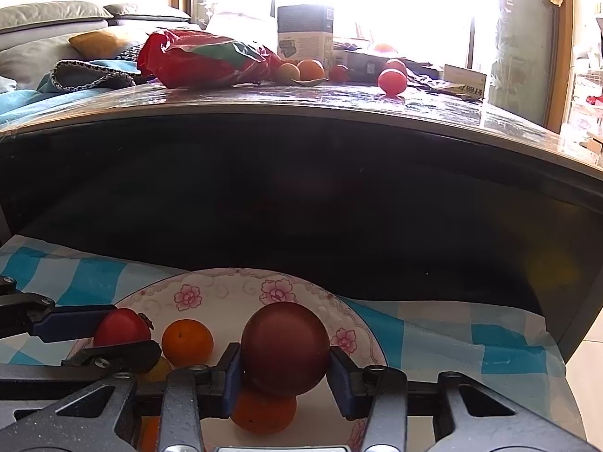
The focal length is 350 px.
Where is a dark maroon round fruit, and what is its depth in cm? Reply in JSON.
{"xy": [283, 339], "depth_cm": 12.5}
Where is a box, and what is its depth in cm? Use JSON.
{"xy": [304, 27], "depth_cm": 41.9}
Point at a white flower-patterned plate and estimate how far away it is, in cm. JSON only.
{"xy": [221, 299], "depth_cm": 23.1}
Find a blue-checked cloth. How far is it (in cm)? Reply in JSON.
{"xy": [505, 347], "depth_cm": 19.3}
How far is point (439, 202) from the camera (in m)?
0.191
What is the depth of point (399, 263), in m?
0.227
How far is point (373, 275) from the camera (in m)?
0.237
